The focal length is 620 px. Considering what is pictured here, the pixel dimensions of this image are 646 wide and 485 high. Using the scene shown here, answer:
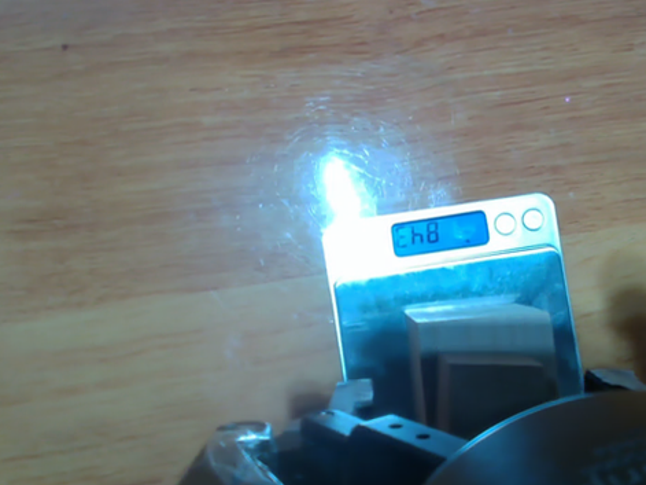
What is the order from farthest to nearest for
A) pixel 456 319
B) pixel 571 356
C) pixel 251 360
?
pixel 251 360, pixel 571 356, pixel 456 319

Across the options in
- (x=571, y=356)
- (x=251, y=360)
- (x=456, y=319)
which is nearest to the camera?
(x=456, y=319)

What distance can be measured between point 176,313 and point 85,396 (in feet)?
0.181

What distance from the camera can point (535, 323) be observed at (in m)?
0.211

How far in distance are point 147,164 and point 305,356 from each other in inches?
4.55

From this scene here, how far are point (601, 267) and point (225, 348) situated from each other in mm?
179

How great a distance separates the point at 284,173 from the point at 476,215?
0.091 meters

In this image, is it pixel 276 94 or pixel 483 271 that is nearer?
pixel 483 271

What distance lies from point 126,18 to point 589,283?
24.9 centimetres

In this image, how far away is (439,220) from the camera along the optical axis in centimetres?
27.6

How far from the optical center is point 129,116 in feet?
0.977

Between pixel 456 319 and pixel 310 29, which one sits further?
pixel 310 29

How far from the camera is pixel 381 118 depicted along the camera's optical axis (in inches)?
11.45

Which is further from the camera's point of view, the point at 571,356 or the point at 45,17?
the point at 45,17

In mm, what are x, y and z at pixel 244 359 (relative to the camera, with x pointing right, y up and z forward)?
(-36, -54, 290)

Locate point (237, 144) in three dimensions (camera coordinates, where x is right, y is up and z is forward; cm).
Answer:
(-4.0, 4.6, 29.4)

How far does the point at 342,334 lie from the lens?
0.274 meters

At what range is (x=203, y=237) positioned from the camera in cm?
29.4

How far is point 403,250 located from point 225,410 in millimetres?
110

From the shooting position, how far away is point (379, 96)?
0.956 ft

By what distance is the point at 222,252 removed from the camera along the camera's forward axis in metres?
0.293

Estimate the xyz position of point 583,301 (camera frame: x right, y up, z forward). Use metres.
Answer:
(0.121, -0.027, 0.282)

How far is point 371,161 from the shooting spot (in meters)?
0.290
